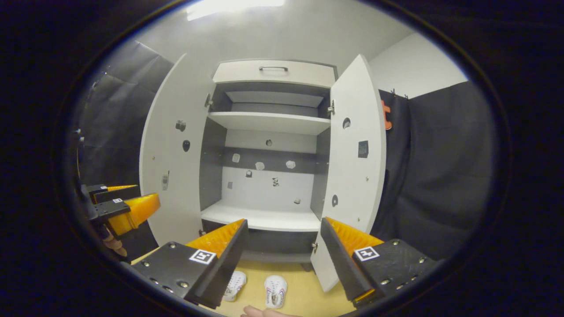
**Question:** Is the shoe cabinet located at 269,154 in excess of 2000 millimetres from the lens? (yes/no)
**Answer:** No.

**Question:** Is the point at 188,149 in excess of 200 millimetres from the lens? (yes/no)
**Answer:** Yes.

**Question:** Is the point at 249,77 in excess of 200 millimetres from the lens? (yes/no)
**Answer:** Yes.

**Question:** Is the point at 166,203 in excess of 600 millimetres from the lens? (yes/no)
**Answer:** No.

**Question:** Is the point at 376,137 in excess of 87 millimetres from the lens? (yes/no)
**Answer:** Yes.

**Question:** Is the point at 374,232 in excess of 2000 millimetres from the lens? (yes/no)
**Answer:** No.

